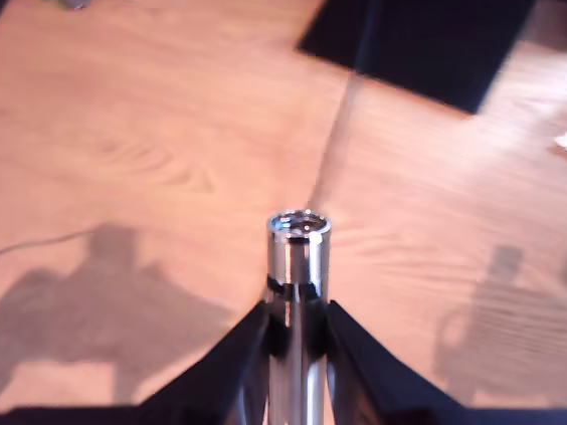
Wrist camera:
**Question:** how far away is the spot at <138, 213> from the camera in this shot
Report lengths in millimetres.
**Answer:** The camera is 442 millimetres from the spot at <138, 213>.

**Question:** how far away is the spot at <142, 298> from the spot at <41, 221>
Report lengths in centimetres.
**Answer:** roughly 14.4 centimetres

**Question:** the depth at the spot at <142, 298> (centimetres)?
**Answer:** Close to 41.4 centimetres.

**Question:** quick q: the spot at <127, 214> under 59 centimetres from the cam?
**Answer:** yes

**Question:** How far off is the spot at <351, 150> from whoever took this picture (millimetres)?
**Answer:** Maybe 412 millimetres.

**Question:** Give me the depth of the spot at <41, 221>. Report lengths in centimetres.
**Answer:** Close to 46.5 centimetres.

